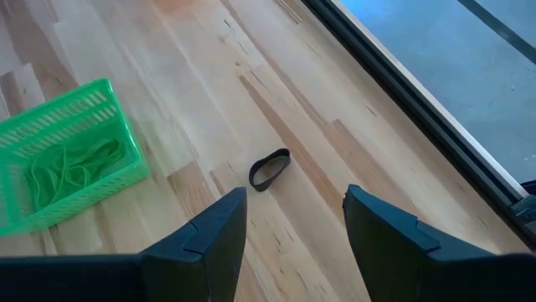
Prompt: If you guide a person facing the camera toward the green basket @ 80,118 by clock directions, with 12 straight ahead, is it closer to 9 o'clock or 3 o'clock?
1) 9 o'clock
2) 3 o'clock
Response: 2) 3 o'clock

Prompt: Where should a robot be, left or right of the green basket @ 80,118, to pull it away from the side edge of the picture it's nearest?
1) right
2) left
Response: 1) right

